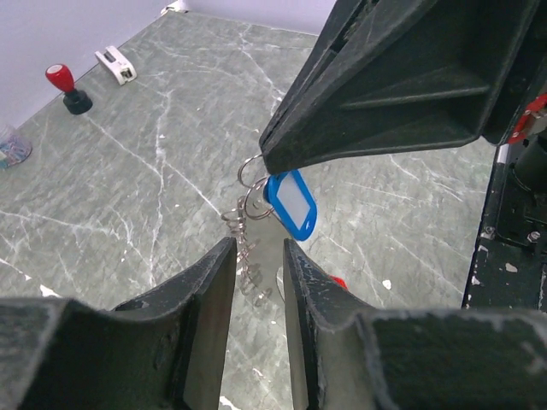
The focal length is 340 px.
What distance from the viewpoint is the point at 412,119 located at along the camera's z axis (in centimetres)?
12.7

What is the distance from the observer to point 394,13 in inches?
3.53

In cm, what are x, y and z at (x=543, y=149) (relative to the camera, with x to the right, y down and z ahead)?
(28.7, -6.2, 35.1)

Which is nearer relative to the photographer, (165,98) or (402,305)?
(402,305)

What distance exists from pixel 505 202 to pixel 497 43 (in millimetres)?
354

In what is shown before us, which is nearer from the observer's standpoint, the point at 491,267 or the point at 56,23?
the point at 491,267

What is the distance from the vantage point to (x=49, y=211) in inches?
17.86

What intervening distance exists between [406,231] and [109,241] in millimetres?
359

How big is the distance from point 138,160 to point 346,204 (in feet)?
1.006

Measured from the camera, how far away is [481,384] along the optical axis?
0.030 metres

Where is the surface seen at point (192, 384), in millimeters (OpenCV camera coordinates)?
(-18, 40, 76)

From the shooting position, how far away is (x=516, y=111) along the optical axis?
10.7 centimetres

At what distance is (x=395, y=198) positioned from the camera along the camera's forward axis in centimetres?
41.0

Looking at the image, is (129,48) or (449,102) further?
(129,48)

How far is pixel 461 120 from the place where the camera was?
12.3cm

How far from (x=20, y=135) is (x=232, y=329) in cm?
45.7

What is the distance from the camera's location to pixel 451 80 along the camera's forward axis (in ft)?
0.359

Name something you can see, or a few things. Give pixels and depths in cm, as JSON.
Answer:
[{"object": "blue key", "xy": [291, 203], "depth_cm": 15.3}]
